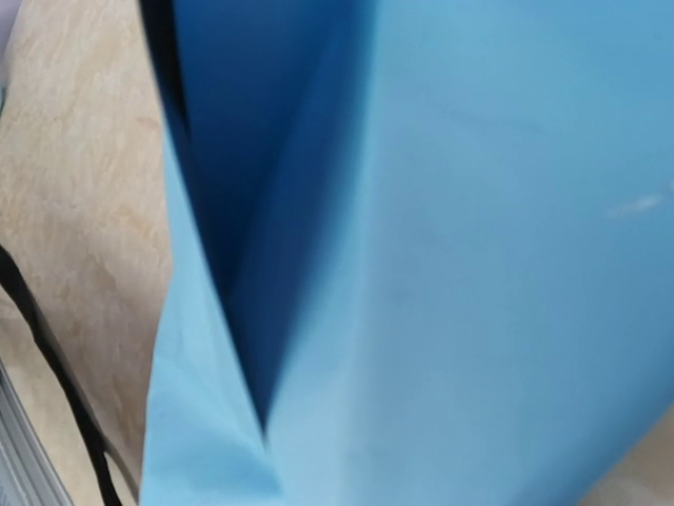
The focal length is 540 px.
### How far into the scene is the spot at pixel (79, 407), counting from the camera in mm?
383

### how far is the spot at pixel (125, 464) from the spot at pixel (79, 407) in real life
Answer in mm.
76

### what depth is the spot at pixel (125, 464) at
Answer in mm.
337

